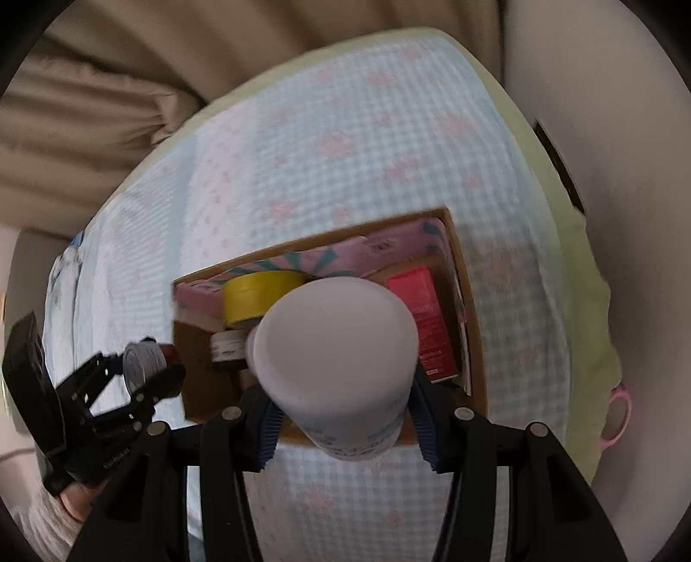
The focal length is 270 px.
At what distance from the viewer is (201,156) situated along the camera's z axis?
444 mm

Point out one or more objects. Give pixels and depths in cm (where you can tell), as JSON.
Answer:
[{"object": "dark labelled jar", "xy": [226, 346], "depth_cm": 29.1}, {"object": "pink ring", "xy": [619, 415]}, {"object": "white bottle", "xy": [335, 341], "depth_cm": 8.0}]

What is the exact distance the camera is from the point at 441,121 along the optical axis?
28.1 centimetres

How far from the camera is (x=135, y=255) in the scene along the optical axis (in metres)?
0.495

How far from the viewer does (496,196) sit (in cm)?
24.8

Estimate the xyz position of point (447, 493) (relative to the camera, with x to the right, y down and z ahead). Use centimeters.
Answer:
(11.6, 22.7, 22.1)

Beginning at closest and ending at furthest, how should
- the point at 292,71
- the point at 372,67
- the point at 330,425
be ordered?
the point at 330,425, the point at 372,67, the point at 292,71

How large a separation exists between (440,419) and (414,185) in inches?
10.72

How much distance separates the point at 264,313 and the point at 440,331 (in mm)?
168

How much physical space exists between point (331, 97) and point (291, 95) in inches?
3.66

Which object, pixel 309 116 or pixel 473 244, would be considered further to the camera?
pixel 309 116

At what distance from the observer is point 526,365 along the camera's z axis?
0.720 ft

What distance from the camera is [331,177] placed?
325mm

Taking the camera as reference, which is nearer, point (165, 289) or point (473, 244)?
point (473, 244)

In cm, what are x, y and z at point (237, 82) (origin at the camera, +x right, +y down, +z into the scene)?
(-28.8, -56.1, 49.4)

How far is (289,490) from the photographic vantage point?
0.286 m

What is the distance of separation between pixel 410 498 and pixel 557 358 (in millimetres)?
226

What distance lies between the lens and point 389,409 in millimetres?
81
